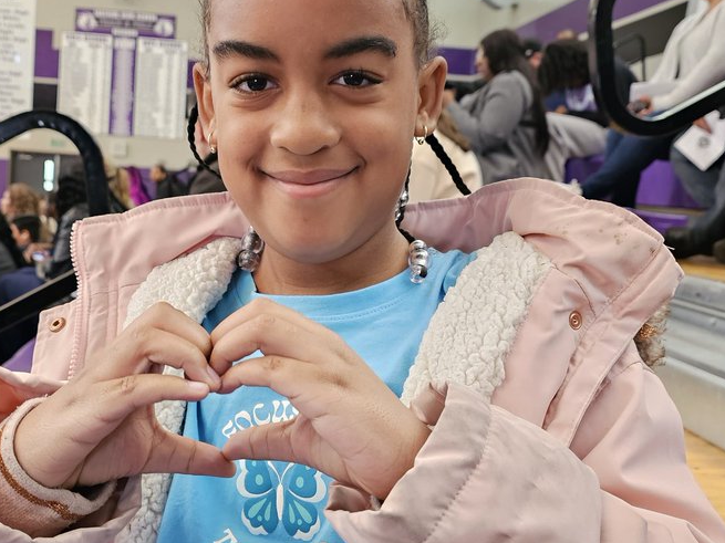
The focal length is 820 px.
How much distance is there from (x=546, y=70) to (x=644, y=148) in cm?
77

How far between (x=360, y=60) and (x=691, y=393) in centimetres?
185

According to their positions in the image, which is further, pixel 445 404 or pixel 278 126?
pixel 278 126

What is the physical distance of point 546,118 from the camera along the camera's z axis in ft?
12.7

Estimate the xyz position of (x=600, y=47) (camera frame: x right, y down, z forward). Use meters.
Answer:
(0.70, -0.67, 2.47)

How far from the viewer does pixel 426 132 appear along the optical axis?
100cm

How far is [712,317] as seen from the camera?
2938mm

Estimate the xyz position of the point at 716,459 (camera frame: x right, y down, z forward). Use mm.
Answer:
(875, 466, 2111)

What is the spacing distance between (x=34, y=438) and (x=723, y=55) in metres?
3.89

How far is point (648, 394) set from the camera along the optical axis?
2.72ft

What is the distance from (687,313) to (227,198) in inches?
97.3

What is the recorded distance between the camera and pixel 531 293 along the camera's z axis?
34.3 inches

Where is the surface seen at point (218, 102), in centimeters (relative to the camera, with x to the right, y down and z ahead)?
(-15, -18, 87)

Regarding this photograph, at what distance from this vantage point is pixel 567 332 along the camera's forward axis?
2.80ft

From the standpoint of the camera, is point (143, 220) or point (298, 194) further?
point (143, 220)

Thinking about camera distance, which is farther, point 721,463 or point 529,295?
point 721,463

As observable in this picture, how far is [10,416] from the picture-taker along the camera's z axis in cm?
70

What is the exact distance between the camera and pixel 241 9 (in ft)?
2.70

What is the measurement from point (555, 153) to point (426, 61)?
351cm

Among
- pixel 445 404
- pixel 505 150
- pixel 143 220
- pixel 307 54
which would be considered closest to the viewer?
pixel 445 404

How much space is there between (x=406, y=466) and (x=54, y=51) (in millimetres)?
8685

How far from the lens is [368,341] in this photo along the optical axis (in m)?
0.93

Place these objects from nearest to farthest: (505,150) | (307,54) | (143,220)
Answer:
1. (307,54)
2. (143,220)
3. (505,150)
